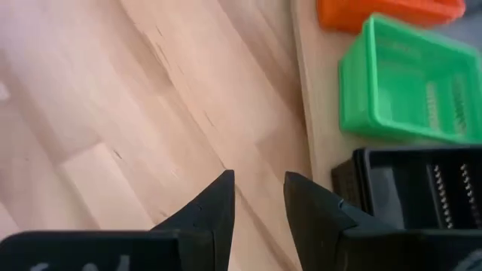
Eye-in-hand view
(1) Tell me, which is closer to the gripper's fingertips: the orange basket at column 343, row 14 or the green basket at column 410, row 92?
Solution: orange basket
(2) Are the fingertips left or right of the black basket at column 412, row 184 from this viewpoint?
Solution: left
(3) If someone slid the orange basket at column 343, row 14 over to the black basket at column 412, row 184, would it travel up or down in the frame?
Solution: down
